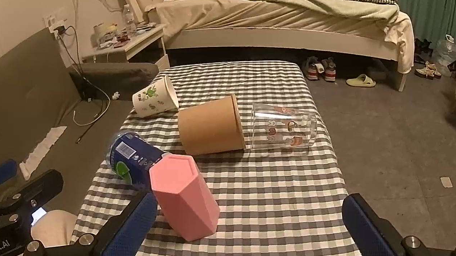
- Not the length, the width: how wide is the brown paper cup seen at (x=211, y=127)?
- approximately 8.7 centimetres
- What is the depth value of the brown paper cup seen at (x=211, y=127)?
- approximately 29.9 centimetres
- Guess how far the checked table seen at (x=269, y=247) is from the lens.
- approximately 22.9 centimetres
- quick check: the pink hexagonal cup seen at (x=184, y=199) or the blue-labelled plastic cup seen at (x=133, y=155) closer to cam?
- the pink hexagonal cup
